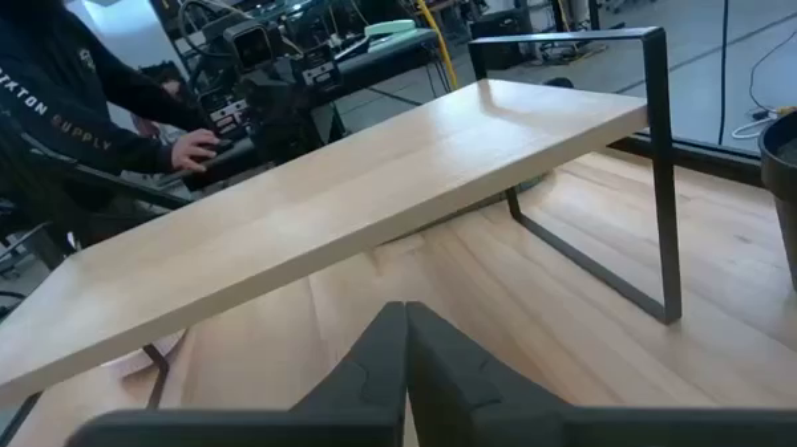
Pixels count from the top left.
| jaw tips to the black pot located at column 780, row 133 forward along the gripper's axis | 6 inches |
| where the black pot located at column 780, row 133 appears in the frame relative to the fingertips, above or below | above |
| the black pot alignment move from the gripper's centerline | 9 inches to the right, 1 inch up |
